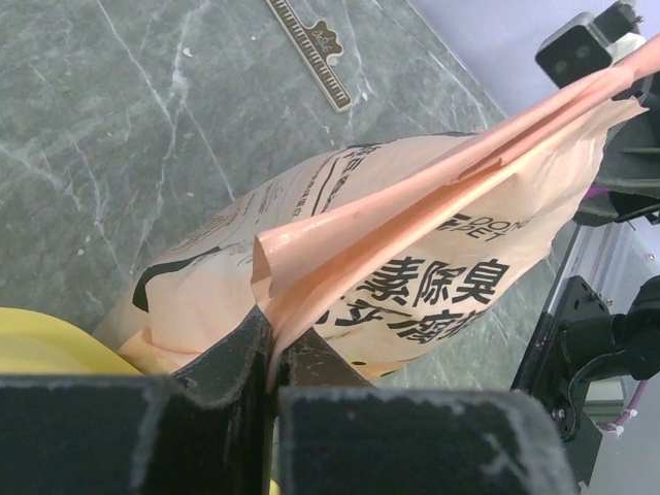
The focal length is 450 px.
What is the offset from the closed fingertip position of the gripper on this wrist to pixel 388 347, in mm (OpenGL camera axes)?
(37, -17, -13)

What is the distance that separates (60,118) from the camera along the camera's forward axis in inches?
12.47

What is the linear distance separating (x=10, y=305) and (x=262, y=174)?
0.214 m

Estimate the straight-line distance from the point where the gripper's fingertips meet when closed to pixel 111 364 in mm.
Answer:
117

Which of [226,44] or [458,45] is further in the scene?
[458,45]

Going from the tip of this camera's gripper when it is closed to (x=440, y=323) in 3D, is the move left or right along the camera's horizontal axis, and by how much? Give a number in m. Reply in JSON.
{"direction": "right", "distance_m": 0.055}

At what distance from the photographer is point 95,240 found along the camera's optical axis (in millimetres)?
302

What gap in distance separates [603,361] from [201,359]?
1.625ft

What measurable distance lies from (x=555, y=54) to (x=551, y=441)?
39.6cm

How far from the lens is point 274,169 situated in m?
0.400

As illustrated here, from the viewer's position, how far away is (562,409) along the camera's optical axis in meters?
0.473

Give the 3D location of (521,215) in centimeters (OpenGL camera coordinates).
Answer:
(5.7, 1.0, -13.8)

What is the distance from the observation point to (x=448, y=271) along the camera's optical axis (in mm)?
147

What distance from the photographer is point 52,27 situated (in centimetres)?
33.6

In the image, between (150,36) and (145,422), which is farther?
(150,36)

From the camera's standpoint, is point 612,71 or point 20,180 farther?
point 20,180

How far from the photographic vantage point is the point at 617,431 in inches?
20.26

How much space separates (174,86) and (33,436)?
39.4 cm

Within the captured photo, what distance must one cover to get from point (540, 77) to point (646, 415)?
453mm

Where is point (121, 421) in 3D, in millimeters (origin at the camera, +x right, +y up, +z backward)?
(-15, -13, -31)

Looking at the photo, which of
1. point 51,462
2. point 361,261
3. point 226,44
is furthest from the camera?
point 226,44

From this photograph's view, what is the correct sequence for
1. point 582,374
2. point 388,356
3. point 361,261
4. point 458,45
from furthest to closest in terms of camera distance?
point 458,45 → point 582,374 → point 388,356 → point 361,261

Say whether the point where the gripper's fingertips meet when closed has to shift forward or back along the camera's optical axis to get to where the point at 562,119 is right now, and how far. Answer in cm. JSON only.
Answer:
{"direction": "back", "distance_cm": 3.5}

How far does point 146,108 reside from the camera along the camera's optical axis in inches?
13.99

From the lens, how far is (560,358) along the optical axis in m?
0.496

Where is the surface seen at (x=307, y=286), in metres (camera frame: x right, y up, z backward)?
(-0.005, -0.009, -0.104)

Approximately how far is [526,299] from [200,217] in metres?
0.378
